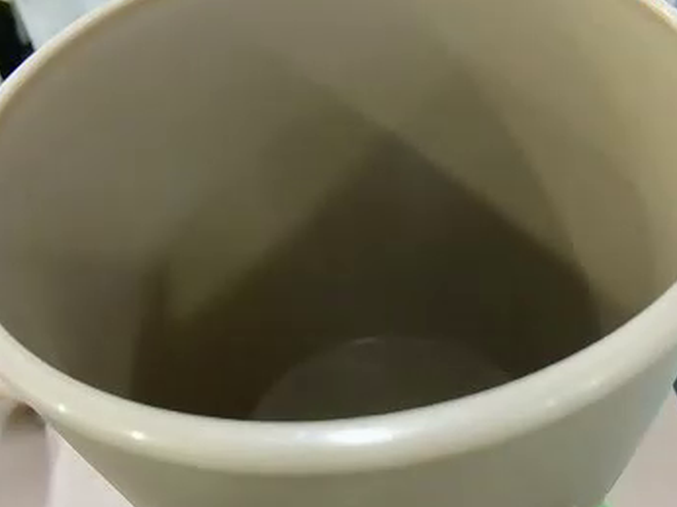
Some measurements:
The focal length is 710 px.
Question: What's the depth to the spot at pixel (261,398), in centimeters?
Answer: roughly 14 centimeters

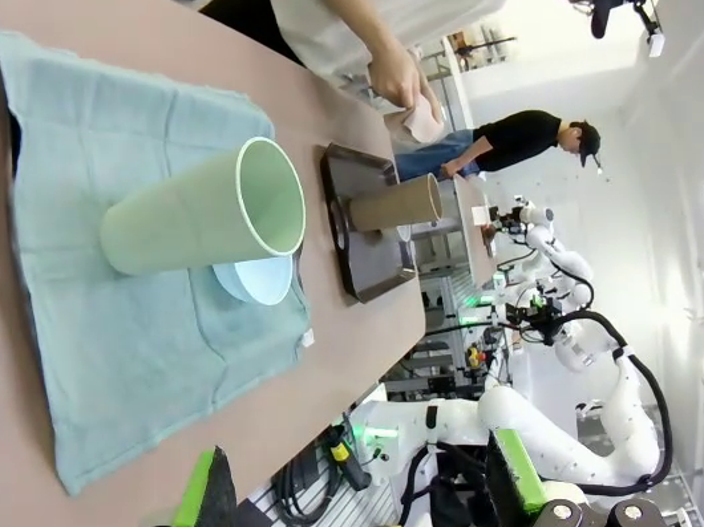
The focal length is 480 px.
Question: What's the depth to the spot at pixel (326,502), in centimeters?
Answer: roughly 91 centimeters

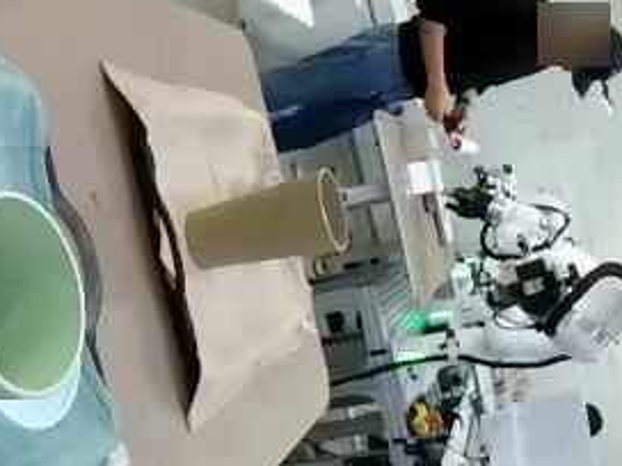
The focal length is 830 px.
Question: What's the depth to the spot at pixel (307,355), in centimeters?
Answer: roughly 122 centimeters

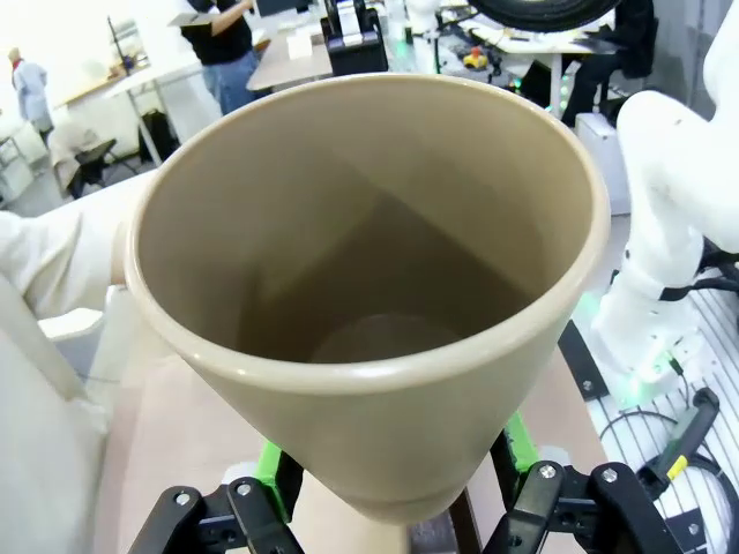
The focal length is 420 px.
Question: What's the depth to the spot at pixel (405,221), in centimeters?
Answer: roughly 13 centimeters

